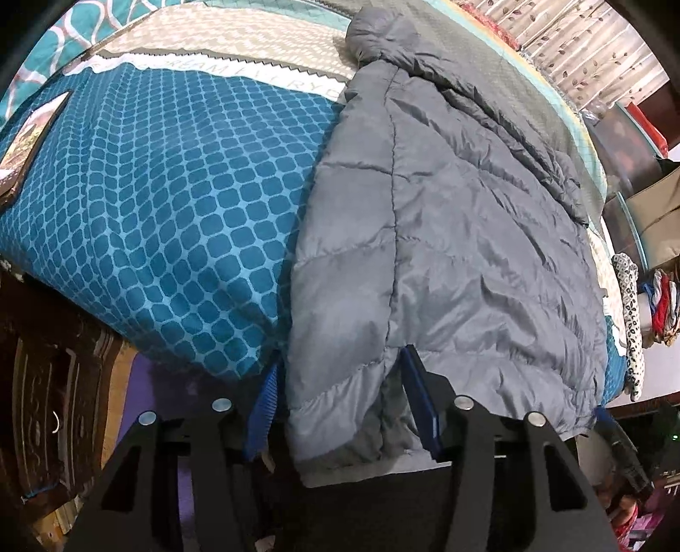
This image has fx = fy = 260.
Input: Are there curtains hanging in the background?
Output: Yes, light-coloured patterned curtains hang at the upper right.
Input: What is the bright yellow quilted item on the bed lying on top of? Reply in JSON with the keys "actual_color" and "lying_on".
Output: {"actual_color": "grey, not bright yellow", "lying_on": "a bed with a patterned cover"}
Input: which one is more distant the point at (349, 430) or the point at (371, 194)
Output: The point at (371, 194).
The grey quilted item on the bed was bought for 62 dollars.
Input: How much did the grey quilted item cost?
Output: The grey quilted item cost 62 dollars.
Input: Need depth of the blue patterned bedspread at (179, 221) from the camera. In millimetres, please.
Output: 105 mm.
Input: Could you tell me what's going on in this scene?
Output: A grey quilted, padded item is spread out on a bed covered with a blue patterned sheet. Black gripper fingers reach in from the bottom, close to the near edge of the padded item. Dark carved wooden furniture is on the left, and curtains and assorted belongings are visible toward the upper right.
